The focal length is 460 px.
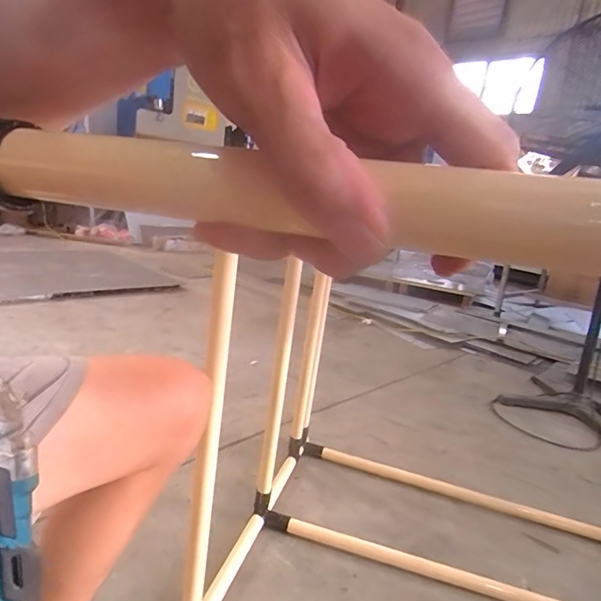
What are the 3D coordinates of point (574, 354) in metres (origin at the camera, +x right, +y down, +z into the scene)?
(1.503, 0.295, 2.534)

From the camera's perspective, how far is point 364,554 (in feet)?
2.936

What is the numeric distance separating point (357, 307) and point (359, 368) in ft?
2.886

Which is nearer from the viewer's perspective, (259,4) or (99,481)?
(259,4)

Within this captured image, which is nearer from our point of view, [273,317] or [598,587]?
[598,587]

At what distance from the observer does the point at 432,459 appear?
4.249ft

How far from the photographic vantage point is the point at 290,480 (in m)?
1.115

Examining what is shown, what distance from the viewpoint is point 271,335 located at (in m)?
2.160

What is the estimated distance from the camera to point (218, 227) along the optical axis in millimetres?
167

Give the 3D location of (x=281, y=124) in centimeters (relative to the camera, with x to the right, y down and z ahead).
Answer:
(-0.5, -4.8, 12.4)

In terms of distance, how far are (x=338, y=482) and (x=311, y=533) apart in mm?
221

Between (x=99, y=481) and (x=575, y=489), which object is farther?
(x=575, y=489)

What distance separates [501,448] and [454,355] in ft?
2.727

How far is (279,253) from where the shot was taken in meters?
0.164

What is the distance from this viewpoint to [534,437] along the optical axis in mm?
1496

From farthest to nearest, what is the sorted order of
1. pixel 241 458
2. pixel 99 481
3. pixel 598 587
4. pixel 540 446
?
pixel 540 446
pixel 241 458
pixel 598 587
pixel 99 481

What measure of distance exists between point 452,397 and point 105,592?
1332 mm

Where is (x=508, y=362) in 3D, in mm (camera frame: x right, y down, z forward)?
(1028, 307, 2272)

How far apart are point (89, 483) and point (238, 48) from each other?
0.431 meters

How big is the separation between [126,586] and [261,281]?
5.909 ft

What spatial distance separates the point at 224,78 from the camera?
4.99 inches

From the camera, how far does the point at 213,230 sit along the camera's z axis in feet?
0.553

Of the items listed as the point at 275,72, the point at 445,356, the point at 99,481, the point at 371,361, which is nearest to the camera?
the point at 275,72
